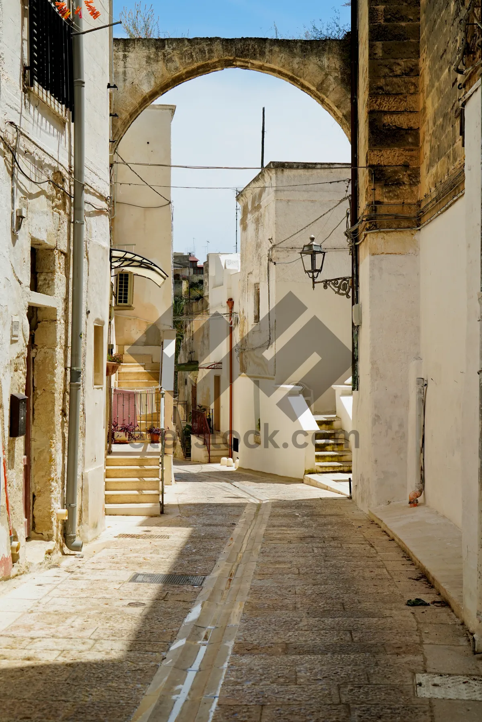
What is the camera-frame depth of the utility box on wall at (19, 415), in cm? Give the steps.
Edges: (19, 393), (17, 437)
Physical span across the view ~ 36.4 cm
Span in pixels = sqrt((19 - 17)**2 + (437 - 393)**2) = 44 px
Focal length ~ 720 px
Distance = focal length * physical span / span in pixels = 720 * 36.4 / 44 = 595.6 cm
